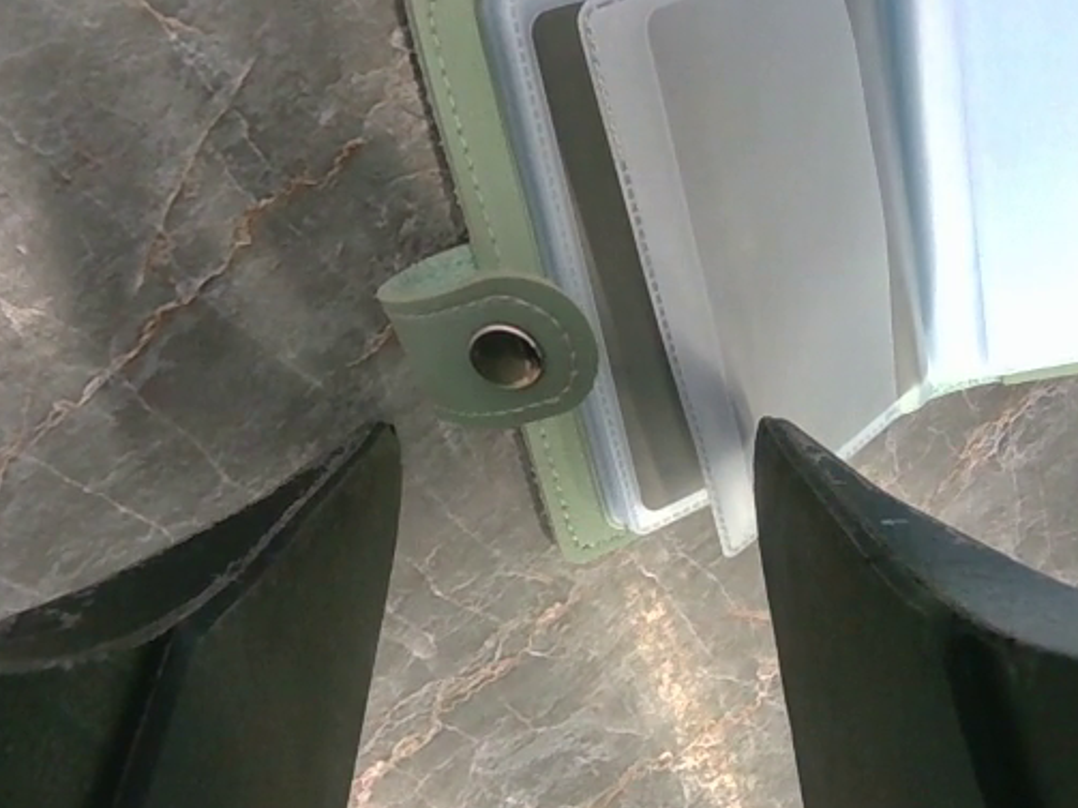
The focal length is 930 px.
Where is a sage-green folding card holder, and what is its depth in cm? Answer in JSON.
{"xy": [901, 127], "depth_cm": 16.9}
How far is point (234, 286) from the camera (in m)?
0.136
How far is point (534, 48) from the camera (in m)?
0.140
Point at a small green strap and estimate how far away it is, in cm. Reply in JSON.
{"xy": [453, 303], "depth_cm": 13.8}
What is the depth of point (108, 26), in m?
0.121
